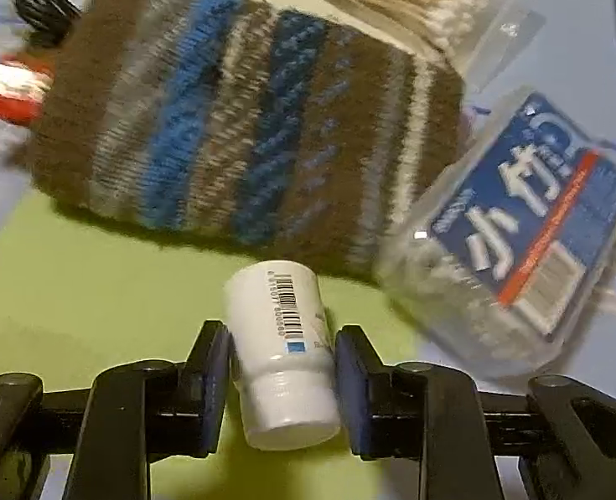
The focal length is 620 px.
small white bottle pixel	x=284, y=347
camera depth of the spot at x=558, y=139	0.186 m.
